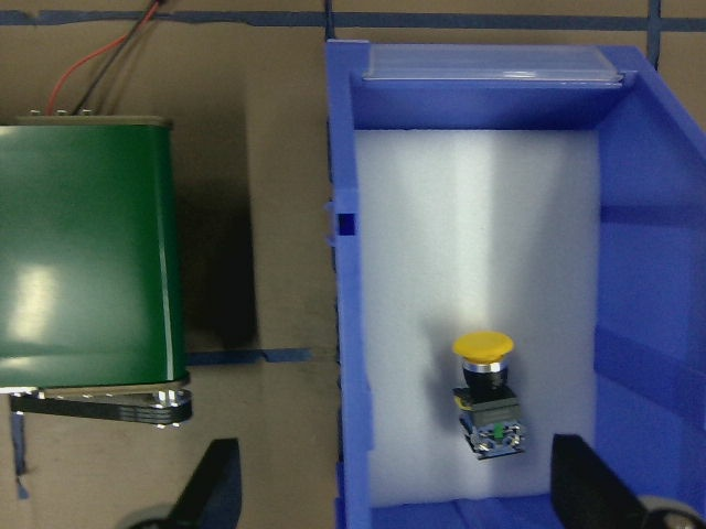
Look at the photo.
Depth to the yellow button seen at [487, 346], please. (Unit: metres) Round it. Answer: About 0.33 m.
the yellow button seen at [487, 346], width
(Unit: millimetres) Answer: Around 38 mm across.
